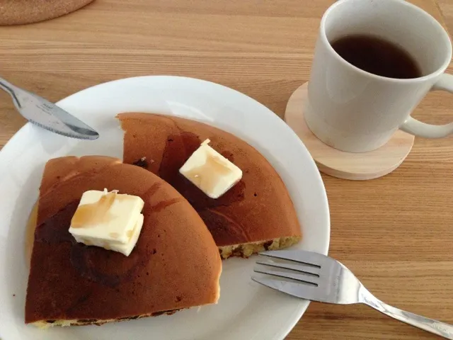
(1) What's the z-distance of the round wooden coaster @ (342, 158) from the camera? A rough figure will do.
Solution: ~455 mm.
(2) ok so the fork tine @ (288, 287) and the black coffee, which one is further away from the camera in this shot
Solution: The black coffee.
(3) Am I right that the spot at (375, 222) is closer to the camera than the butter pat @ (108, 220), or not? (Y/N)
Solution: N.
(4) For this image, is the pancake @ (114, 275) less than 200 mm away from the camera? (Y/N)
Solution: N.
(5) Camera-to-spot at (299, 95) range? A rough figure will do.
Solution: ~493 mm.
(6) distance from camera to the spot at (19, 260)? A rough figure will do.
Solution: ~390 mm.
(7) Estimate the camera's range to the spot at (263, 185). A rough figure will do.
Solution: ~411 mm.
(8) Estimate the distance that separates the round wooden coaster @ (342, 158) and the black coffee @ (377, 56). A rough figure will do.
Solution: ~78 mm.
